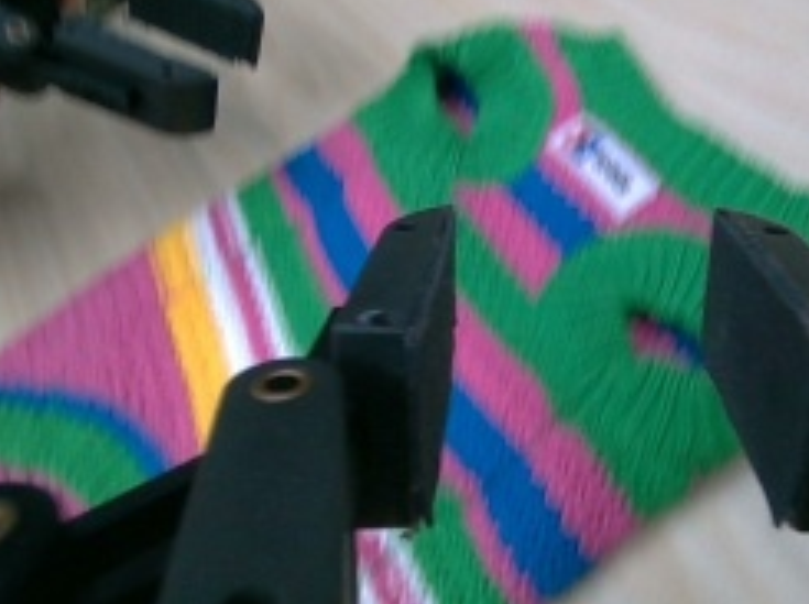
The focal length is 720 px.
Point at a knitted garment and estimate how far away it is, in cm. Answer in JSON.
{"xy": [520, 130], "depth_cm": 22.4}
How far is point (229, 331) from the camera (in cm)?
21.0
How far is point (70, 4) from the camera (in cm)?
24.2
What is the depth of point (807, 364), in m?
0.071
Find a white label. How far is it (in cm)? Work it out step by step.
Pixel: (586, 150)
Edges: (583, 182), (623, 142)
Apparent size = √((623 − 583)² + (182 − 142)²) = 57 px
Actual size ≈ 1.7 cm
Depth = focal length × actual size / apparent size = 720 × 1.7 / 57 = 21.5 cm
